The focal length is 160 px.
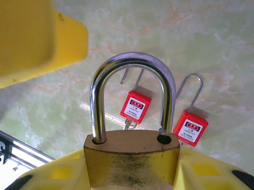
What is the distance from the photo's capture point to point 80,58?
7.0cm

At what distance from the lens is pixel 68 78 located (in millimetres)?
297

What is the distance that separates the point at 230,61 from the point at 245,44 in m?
0.03

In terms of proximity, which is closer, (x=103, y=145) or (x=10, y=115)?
(x=103, y=145)

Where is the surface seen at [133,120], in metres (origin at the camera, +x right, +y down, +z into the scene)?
(0.008, 0.042, 0.259)

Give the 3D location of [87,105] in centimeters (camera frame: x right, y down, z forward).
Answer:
(-7.8, 2.0, 29.9)

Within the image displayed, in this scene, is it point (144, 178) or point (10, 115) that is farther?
point (10, 115)

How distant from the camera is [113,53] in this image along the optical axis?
26.6cm

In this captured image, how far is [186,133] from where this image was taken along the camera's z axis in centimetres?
24.3

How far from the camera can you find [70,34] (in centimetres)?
6.5

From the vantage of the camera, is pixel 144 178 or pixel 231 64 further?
pixel 231 64

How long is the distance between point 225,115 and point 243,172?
0.21m

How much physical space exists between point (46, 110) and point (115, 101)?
15.7 centimetres

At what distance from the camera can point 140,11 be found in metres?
0.24

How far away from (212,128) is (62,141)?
293mm

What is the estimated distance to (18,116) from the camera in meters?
0.35

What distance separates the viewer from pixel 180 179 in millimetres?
70
